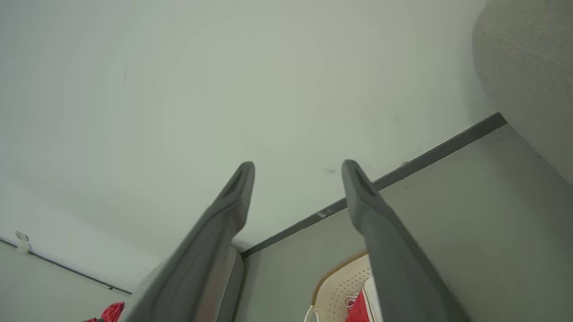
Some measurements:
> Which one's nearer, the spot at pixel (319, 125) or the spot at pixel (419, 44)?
The spot at pixel (419, 44)
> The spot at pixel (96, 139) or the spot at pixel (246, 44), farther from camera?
The spot at pixel (96, 139)
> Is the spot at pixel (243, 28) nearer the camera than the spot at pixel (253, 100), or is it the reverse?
The spot at pixel (243, 28)
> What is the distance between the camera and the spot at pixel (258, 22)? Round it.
18 inches
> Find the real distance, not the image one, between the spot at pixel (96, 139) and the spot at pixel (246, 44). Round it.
25 inches
